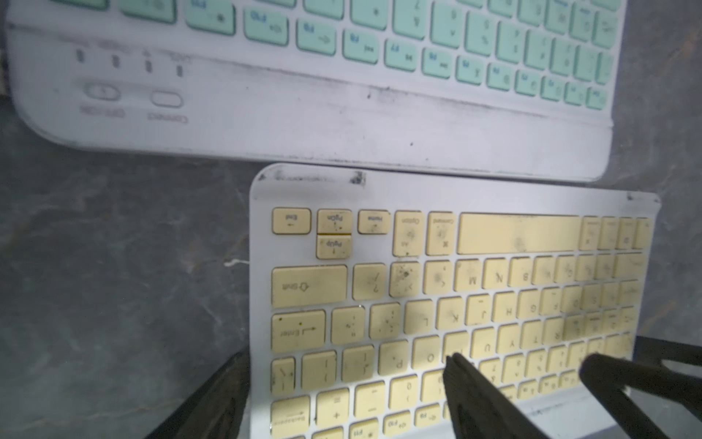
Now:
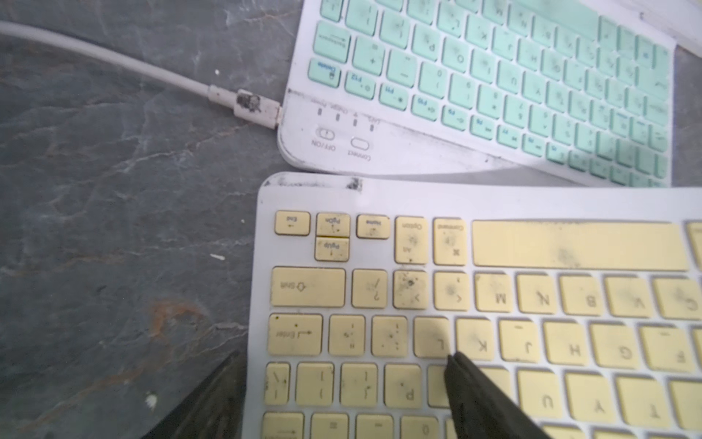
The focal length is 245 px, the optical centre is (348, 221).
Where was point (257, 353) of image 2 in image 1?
moved
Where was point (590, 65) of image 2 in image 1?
out of view
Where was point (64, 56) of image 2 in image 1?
out of view
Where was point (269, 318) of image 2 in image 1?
moved
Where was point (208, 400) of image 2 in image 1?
on the gripper
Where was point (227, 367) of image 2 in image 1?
on the gripper
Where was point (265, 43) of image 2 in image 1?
out of view
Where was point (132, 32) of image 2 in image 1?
out of view
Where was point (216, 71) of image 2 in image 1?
out of view
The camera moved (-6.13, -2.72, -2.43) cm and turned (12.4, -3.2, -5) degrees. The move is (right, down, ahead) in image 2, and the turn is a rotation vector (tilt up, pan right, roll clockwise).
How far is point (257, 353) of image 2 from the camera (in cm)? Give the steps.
In image 1: it moved, so can't triangulate
Depth by eye ≈ 9.1 cm
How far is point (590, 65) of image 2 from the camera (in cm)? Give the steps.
In image 1: out of view, so can't triangulate
Depth by eye ≈ 14.6 cm
